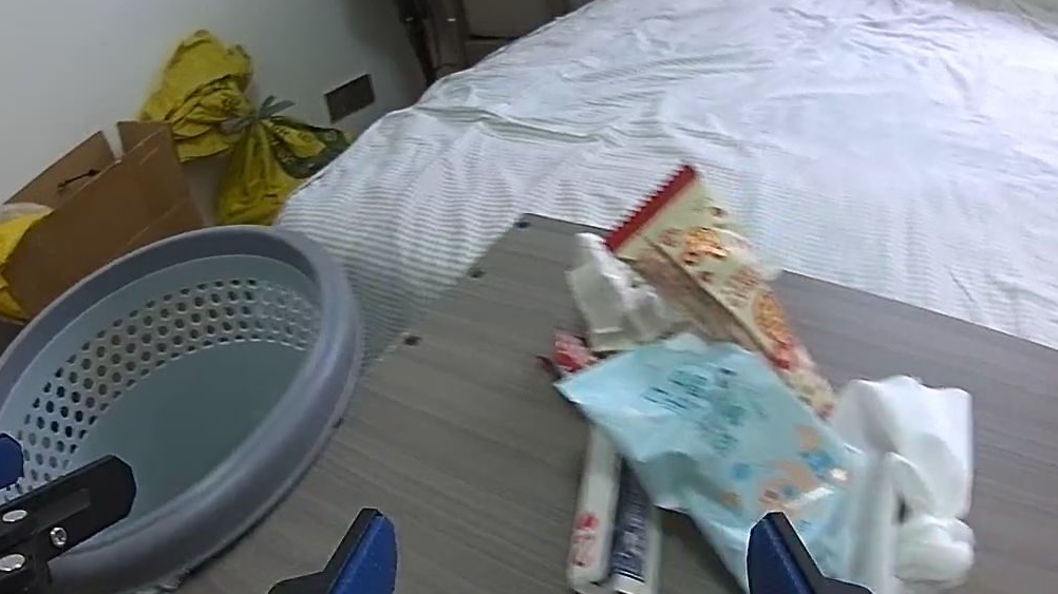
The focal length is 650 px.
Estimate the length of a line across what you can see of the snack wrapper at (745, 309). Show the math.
Physical size ≈ 10.7 cm
Opposite edges: (644, 202), (835, 404)
Size in pixels = √((835 − 644)² + (404 − 202)²) = 278 px
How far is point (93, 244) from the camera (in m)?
0.837
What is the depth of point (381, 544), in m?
0.108
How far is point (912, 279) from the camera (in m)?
0.440
